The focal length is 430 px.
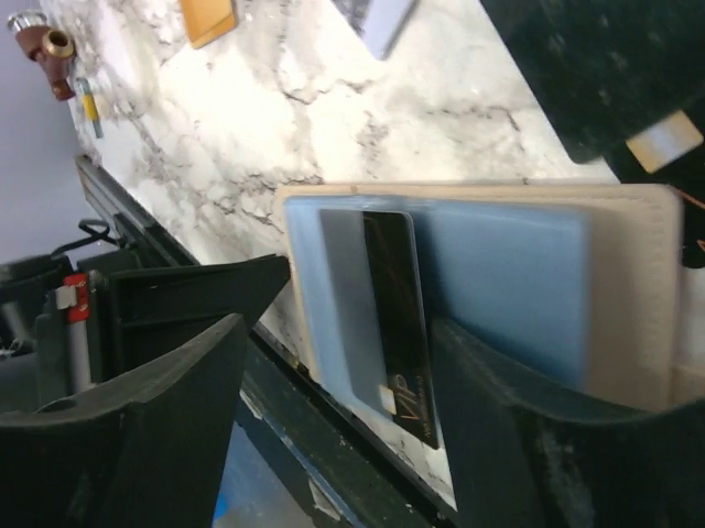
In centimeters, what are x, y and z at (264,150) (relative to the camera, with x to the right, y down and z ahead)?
(-4.4, -5.6, 20.8)

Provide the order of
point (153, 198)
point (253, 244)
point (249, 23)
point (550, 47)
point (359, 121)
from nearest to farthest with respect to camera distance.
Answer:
point (550, 47) → point (359, 121) → point (249, 23) → point (253, 244) → point (153, 198)

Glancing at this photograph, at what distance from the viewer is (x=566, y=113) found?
0.320 feet

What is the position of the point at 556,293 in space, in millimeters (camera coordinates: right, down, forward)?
(47, 6, 101)

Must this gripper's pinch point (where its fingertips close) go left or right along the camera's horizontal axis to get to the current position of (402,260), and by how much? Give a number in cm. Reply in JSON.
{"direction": "right", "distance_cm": 2.0}

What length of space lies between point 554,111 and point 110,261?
1.457 ft

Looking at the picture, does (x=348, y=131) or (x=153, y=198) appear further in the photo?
(x=153, y=198)

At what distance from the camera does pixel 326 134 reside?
168 mm

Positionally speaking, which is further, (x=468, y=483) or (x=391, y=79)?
(x=391, y=79)

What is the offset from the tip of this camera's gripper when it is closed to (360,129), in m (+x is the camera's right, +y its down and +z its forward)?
(0.008, -0.068, 0.004)

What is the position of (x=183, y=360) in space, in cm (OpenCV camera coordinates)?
(-4.0, 2.2, 10.0)

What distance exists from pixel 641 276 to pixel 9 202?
2.497 ft

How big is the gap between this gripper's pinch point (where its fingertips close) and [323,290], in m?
0.032

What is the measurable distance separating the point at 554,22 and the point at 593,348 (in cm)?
7.5

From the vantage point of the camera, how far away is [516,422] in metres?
0.070

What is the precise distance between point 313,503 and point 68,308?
22.1 cm

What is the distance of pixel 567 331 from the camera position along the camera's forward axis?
0.101 metres

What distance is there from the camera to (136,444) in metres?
0.072

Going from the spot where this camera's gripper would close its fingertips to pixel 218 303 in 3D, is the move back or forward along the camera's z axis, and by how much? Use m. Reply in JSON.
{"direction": "forward", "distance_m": 0.056}

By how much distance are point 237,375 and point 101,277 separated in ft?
0.318

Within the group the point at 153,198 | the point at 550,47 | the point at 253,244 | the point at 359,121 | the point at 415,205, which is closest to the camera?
the point at 550,47

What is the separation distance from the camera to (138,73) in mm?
311

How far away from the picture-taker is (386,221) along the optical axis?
133mm

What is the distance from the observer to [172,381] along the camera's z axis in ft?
0.287

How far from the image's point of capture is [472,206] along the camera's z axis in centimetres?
11.6

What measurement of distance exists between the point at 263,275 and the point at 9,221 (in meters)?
0.612

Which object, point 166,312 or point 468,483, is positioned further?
point 166,312
